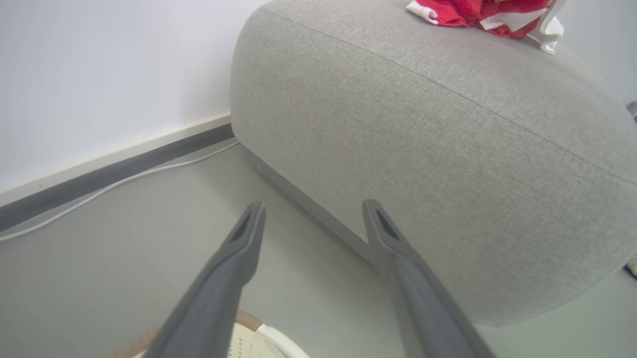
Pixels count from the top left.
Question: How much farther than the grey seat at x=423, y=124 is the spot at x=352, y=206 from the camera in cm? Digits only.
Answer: 8.9

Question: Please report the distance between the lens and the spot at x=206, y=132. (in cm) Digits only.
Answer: 58.0

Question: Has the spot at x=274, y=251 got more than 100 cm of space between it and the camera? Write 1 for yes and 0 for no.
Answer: 0

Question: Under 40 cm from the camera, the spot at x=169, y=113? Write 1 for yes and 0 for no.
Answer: 0

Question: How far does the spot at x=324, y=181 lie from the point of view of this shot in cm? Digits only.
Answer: 33.1

